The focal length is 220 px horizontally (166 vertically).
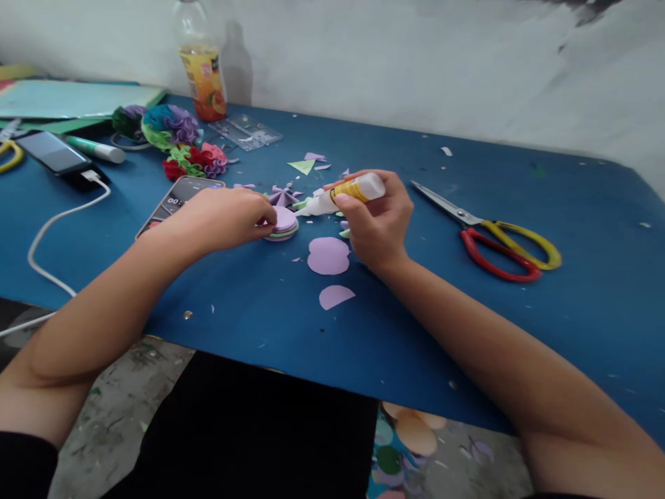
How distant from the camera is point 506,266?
1.195ft

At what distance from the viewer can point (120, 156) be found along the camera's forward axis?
272 mm

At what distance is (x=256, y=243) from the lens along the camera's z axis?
0.274m

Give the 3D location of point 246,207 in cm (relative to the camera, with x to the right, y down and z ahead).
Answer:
(-7.2, -4.8, 17.7)

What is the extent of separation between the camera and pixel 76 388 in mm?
137

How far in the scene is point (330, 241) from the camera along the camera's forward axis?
0.307m

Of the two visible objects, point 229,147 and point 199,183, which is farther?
point 229,147

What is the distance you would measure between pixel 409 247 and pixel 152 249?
12.32 inches

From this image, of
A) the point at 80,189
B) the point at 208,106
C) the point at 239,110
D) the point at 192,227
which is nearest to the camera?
the point at 192,227

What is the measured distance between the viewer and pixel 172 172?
0.277 m

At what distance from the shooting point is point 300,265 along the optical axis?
10.98 inches

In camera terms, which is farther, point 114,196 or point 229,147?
point 229,147

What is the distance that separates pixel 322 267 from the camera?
0.284m

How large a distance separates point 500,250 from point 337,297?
243 millimetres

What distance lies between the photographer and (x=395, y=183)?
0.218 metres

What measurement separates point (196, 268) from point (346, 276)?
18.6 cm

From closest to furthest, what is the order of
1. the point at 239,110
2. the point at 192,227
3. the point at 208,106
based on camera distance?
the point at 192,227, the point at 208,106, the point at 239,110

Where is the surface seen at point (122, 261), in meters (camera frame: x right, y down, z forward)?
(-0.166, 0.013, 0.137)

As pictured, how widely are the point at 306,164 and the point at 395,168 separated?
0.156 meters

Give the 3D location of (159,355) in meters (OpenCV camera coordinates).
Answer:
(-0.702, 0.594, 0.754)

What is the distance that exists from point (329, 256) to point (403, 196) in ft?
0.402

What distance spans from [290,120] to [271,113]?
5.5cm
